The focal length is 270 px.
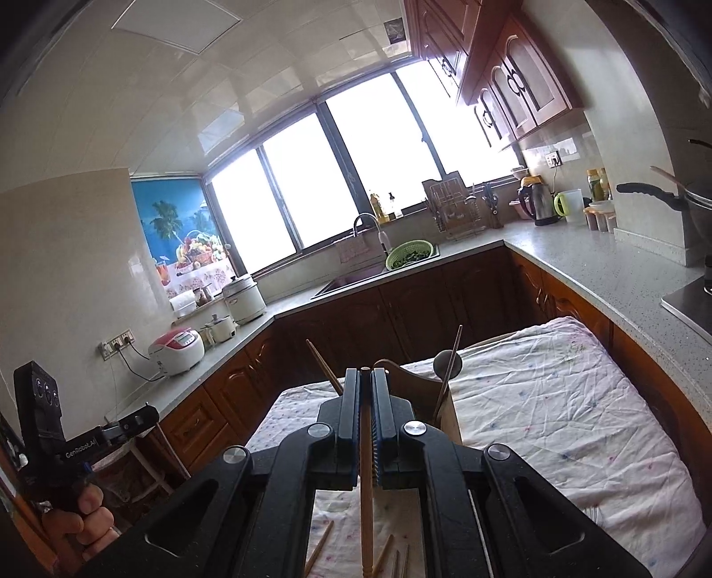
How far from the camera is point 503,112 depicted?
0.995 m

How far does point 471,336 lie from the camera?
1.432 m

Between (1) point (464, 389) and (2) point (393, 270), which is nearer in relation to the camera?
(1) point (464, 389)

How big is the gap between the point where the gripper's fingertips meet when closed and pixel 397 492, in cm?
30.1

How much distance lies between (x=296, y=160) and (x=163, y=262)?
137.0 cm

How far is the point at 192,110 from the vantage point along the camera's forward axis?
3.851 ft

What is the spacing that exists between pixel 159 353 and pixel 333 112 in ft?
6.973

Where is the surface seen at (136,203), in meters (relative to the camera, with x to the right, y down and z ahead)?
(-1.714, -0.775, 1.444)

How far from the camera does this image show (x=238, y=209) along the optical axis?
2312 millimetres

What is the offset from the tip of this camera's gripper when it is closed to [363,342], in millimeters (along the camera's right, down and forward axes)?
(9, 183, 1482)

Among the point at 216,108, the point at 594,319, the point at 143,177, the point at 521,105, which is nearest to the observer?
the point at 594,319

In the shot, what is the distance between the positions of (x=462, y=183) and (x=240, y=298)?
1.669m

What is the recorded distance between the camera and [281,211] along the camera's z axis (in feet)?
7.263

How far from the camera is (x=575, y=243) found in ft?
2.444

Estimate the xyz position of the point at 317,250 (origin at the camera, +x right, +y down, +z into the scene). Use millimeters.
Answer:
(-342, -424, 2083)

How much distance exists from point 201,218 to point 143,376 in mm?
1556

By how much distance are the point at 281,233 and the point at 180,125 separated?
1315 millimetres

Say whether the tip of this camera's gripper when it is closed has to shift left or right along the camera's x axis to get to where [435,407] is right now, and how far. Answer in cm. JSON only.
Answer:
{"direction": "right", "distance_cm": 8.5}

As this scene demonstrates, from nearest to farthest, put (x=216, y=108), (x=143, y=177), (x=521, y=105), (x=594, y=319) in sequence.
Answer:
1. (x=594, y=319)
2. (x=521, y=105)
3. (x=216, y=108)
4. (x=143, y=177)

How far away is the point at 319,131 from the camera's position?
191.9 cm

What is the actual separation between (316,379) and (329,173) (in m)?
1.598

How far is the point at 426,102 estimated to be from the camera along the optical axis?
5.436 feet

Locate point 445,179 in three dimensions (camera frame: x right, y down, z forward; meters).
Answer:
(0.543, -0.817, 1.591)

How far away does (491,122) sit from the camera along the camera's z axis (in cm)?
123.6

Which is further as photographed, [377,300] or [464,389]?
[377,300]

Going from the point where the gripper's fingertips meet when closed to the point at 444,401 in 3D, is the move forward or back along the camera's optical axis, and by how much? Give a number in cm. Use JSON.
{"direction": "forward", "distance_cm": 16.1}

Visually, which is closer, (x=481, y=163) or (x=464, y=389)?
(x=464, y=389)
